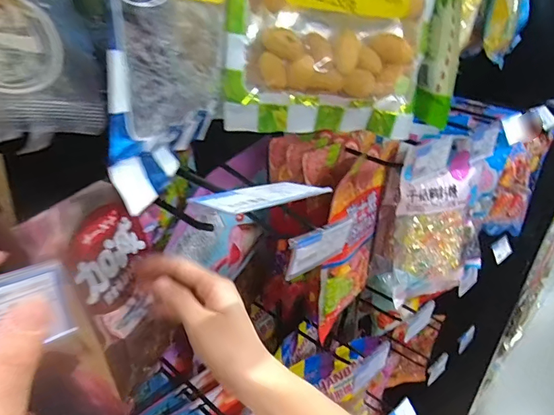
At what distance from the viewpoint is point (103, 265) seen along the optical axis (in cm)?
36.9

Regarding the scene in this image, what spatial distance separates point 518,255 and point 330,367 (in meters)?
0.672

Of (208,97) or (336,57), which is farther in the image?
(336,57)

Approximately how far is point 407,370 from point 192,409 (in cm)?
90.2

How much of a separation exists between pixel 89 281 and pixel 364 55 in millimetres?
288

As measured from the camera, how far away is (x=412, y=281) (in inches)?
24.23

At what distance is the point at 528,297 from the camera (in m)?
1.178

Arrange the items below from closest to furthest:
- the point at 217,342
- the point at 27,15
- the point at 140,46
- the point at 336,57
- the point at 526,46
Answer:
the point at 27,15
the point at 140,46
the point at 217,342
the point at 336,57
the point at 526,46

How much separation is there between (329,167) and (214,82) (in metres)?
0.226

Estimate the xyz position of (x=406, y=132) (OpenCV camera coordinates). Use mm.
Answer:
(123, -68, 397)

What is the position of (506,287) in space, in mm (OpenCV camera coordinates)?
(625, 217, 1069)

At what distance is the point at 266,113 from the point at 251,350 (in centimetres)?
19.2

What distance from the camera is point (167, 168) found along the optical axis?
0.260 meters

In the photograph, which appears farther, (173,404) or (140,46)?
(173,404)

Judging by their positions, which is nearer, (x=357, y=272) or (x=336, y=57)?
(x=336, y=57)

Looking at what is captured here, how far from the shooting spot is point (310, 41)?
1.144 feet

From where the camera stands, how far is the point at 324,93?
0.366m

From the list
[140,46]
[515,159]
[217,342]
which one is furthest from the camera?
[515,159]

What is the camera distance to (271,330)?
2.543 feet

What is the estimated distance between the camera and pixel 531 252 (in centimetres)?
99.4

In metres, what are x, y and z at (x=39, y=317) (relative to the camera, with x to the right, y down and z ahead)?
(-0.100, 0.048, 0.189)

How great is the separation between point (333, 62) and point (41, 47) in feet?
0.724

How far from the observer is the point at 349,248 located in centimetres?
53.9
